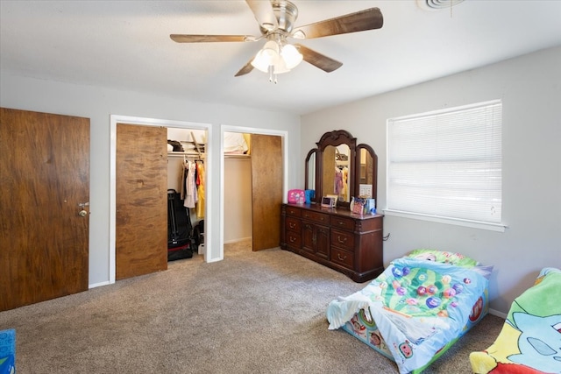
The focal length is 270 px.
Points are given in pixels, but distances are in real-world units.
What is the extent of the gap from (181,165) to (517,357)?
4.57 meters

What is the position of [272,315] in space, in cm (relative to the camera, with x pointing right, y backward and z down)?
(-8, -257, 124)

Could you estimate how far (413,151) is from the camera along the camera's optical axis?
332 centimetres

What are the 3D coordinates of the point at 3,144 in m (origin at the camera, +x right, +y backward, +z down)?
(-2.72, -2.62, -0.42)

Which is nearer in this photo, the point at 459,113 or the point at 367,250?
the point at 459,113

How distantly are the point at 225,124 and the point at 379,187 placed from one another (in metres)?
2.45

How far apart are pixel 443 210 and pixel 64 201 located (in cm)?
424

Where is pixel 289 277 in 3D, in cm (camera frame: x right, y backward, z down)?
(12, -349, 118)

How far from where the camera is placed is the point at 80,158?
3023mm

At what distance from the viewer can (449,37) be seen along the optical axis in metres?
2.04

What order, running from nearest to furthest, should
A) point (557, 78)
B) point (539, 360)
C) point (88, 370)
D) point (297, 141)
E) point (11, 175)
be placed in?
point (539, 360)
point (88, 370)
point (557, 78)
point (11, 175)
point (297, 141)

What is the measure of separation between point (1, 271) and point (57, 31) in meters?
2.36

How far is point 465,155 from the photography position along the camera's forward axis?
2.84 metres

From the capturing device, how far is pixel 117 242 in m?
3.40

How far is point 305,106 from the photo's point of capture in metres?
4.21

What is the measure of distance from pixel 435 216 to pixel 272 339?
2234mm

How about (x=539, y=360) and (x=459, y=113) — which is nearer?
(x=539, y=360)

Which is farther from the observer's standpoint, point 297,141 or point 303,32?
point 297,141

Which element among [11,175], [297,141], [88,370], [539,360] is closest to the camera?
[539,360]

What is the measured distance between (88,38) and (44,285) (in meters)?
2.55

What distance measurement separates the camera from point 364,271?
3.37 metres

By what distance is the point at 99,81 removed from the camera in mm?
3010

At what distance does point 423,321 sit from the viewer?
2057 mm
